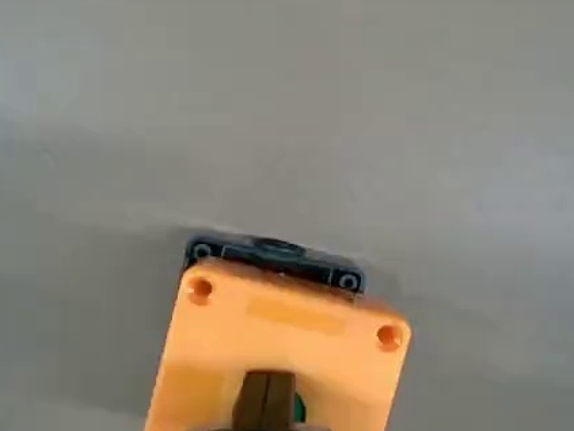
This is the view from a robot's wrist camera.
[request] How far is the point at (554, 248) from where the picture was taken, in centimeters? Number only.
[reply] 23.3
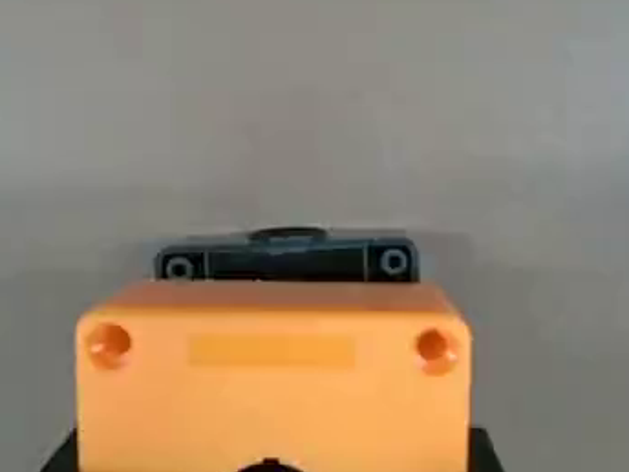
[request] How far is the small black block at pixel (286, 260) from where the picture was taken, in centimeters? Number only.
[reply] 18.7
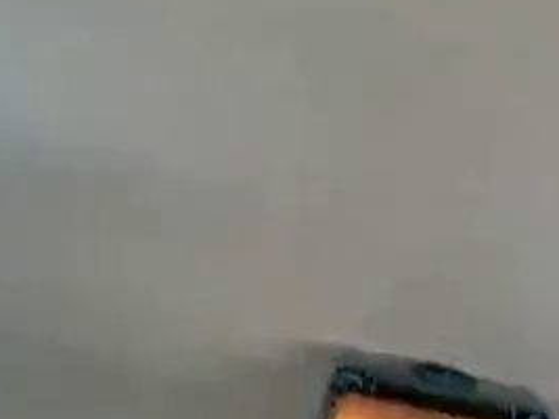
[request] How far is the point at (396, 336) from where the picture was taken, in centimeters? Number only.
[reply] 27.5
